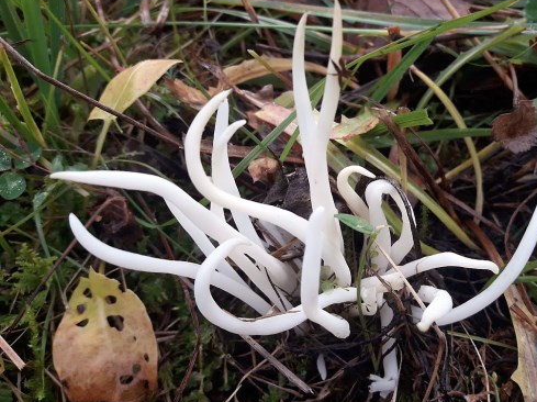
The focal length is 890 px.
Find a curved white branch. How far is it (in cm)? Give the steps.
Pixel: (187, 210)
Endpoints: (55, 172), (294, 276)
Size in the image = √((294 - 55)² + (276 - 172)²) = 261 px
Physical size ≈ 5.8 cm
Depth = focal length × physical size / size in the image = 890 × 5.8 / 261 = 19.8 cm
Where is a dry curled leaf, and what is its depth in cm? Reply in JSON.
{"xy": [105, 345], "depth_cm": 23.2}
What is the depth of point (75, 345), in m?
0.231
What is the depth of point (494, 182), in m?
0.262
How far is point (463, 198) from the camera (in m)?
0.262
